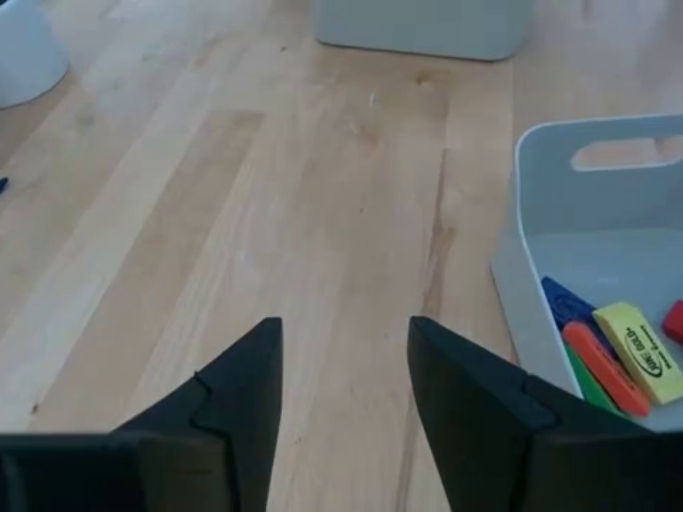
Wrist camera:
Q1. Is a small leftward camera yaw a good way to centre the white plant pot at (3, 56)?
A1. yes

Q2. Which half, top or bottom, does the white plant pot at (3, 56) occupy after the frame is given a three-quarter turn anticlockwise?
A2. top

